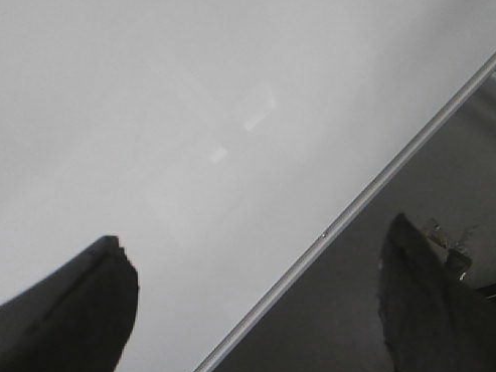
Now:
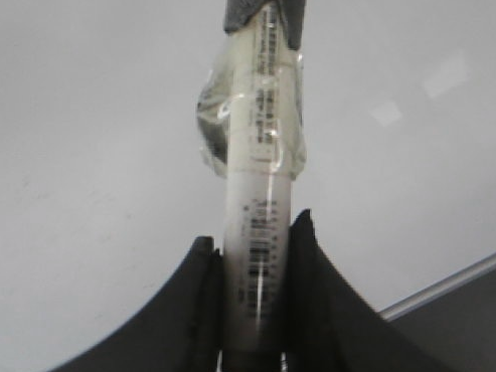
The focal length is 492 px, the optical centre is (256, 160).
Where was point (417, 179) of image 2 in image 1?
[224, 195]
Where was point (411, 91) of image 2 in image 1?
[193, 115]
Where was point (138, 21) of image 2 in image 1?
out of view
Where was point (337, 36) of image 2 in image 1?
[105, 77]
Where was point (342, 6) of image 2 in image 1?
[100, 48]
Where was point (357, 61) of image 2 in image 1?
[132, 97]
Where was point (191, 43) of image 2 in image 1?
out of view
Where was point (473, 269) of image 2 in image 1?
[301, 265]
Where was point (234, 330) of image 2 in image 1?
moved
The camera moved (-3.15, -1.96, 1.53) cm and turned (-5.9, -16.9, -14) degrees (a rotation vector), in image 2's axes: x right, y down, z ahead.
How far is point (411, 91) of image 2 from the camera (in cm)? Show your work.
Match in image 1: (193, 115)
Lens distortion: small
With the camera's turn undone = (193, 115) rotated by (5.9, 16.9, 14) degrees = (358, 66)
Parallax in x = 358 − 411 = -53 px
Pixels from centre = 358 − 256 = 102 px
Depth = (focal length × move right − pixels from centre × move ahead) / parallax = (492 × (-3.15) − 102 × 1.53) / (-53) = (-1549.8 − 156.06) / (-53) = -1705.86 / (-53) = 32.2 cm
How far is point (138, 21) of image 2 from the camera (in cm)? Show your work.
Match in image 1: out of view, so can't triangulate
Estimated depth ≈ 26.5 cm
